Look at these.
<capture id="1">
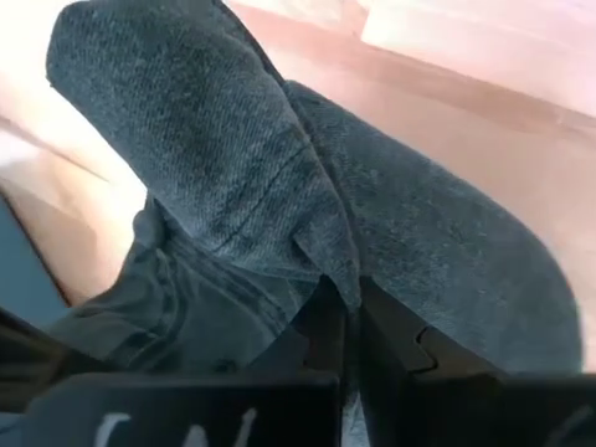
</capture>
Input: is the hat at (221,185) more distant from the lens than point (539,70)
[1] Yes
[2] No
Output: [2] No
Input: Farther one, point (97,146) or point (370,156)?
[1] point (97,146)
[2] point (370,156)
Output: [1] point (97,146)
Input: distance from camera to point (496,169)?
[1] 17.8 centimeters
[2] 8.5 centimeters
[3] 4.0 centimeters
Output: [1] 17.8 centimeters
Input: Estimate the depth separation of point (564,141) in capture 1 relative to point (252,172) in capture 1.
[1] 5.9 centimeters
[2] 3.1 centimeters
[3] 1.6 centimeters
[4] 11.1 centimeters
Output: [1] 5.9 centimeters
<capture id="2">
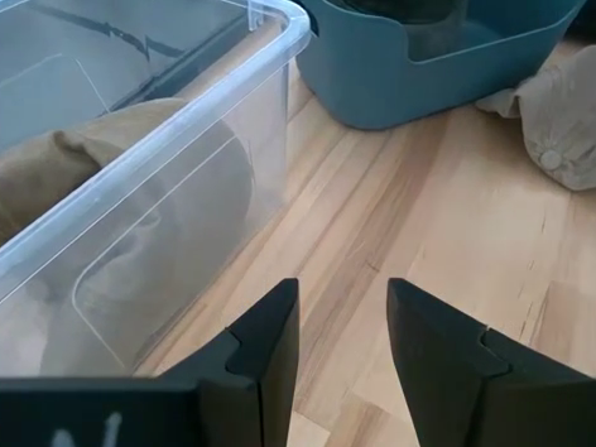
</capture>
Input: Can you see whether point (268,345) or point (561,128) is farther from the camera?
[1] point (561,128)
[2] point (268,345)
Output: [1] point (561,128)
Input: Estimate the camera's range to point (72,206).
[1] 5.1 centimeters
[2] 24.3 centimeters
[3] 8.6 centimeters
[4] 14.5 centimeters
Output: [4] 14.5 centimeters
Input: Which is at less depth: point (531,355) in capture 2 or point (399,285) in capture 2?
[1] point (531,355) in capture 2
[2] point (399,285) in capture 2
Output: [1] point (531,355) in capture 2
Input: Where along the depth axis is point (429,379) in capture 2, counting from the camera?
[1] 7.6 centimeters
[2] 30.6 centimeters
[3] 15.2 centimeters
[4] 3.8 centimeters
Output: [1] 7.6 centimeters
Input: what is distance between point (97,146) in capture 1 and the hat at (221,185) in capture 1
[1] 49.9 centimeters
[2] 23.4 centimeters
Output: [2] 23.4 centimeters
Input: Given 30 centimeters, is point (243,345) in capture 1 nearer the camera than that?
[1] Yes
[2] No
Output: [1] Yes
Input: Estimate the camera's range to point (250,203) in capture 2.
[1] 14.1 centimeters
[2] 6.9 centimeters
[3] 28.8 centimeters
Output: [3] 28.8 centimeters
